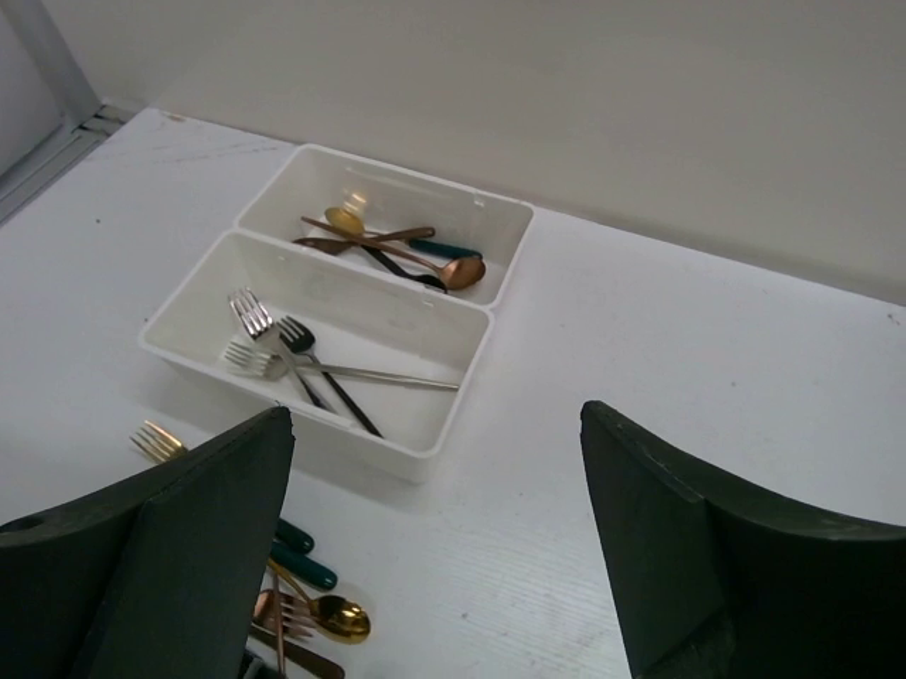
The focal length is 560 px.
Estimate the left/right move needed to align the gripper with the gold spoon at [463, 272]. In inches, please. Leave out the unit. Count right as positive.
+0.6
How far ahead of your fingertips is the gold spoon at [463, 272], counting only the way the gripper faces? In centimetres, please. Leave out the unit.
35.0
